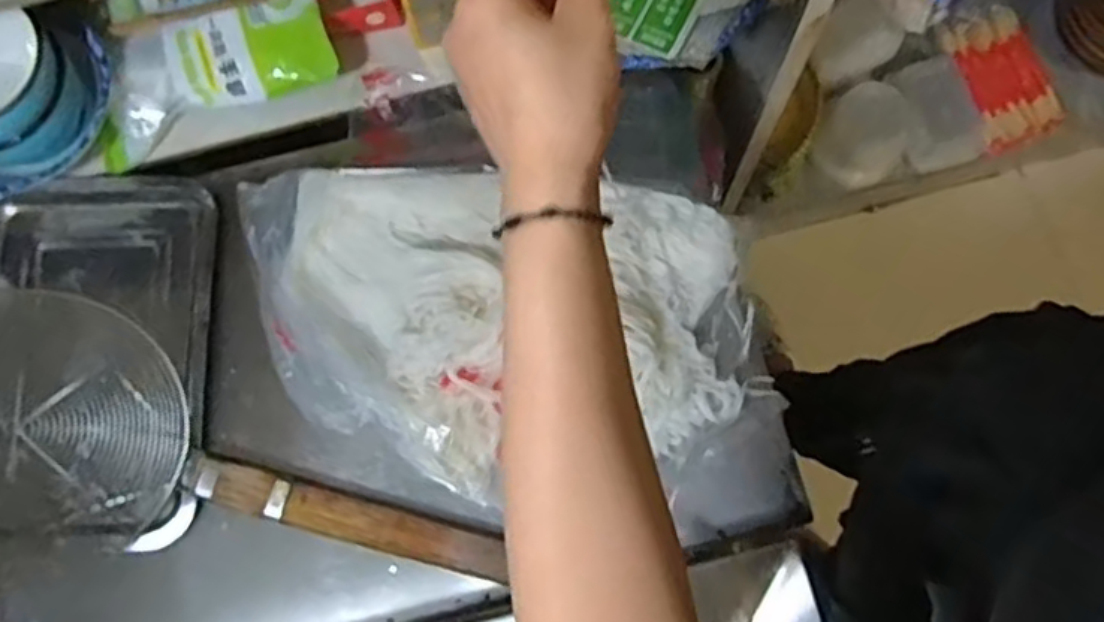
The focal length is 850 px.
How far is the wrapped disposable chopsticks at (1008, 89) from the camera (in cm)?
130.7
